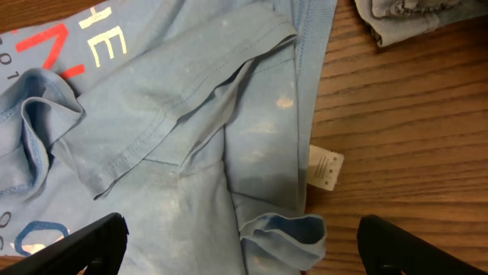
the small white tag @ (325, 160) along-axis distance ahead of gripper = 7.6 centimeters
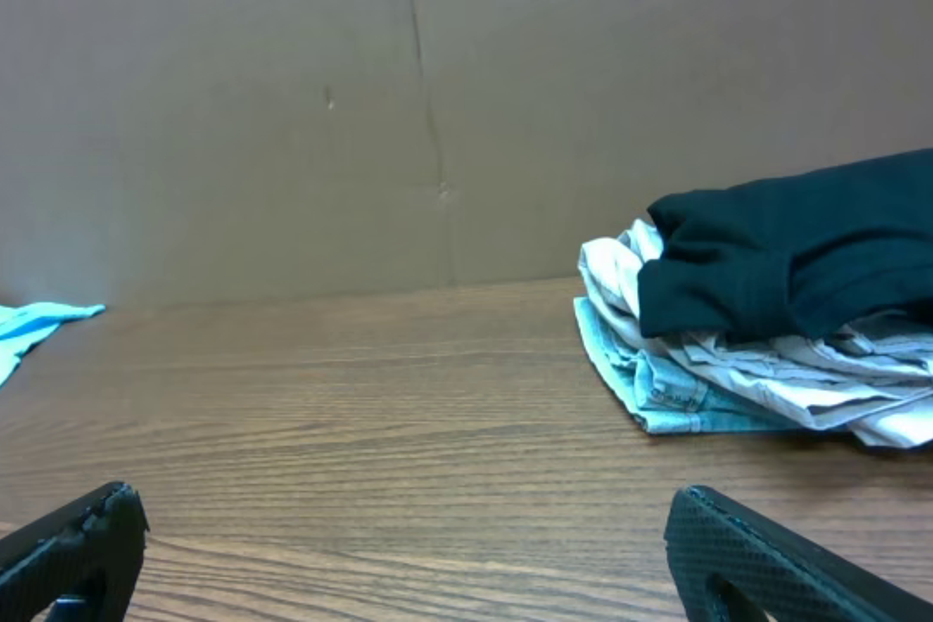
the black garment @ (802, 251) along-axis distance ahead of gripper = 21.6 centimeters
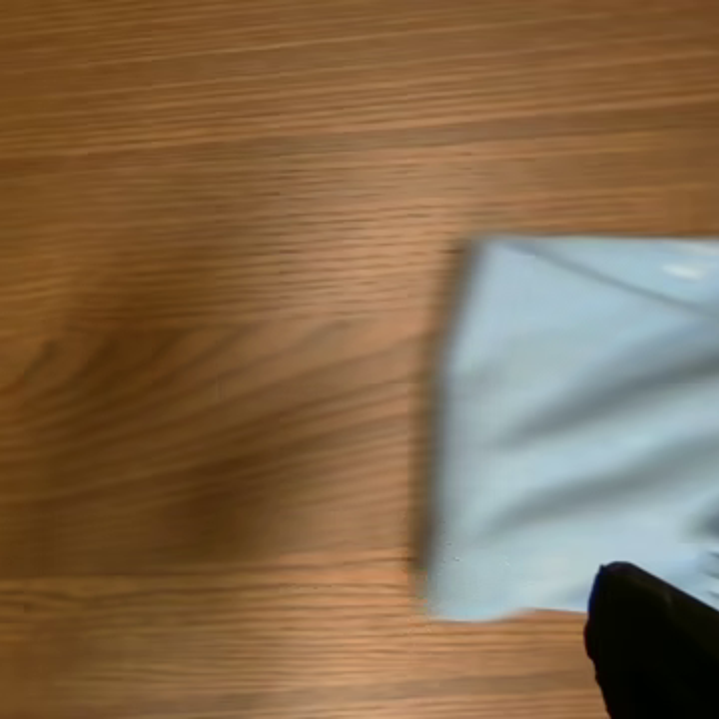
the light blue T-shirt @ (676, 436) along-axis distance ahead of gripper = 20.0 centimeters
